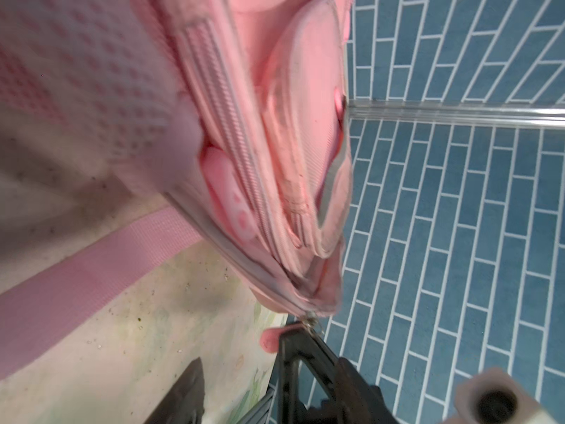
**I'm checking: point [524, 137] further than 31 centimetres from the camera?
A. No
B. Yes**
B

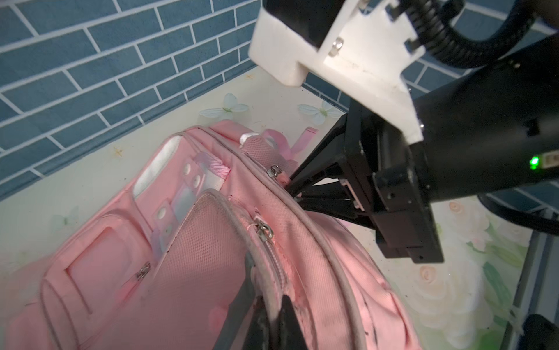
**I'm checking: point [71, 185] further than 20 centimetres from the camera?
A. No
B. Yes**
B

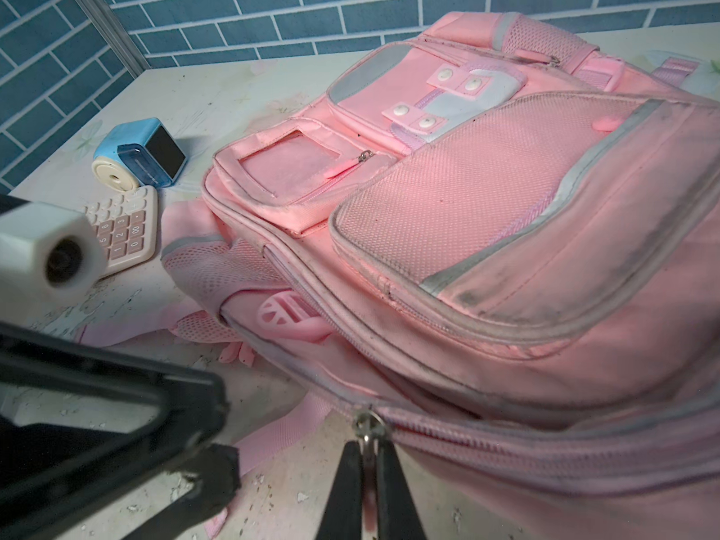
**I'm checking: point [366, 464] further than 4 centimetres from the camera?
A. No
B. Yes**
B

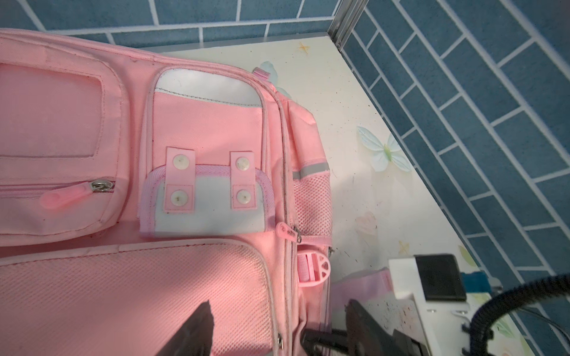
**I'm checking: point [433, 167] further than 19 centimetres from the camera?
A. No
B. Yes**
B

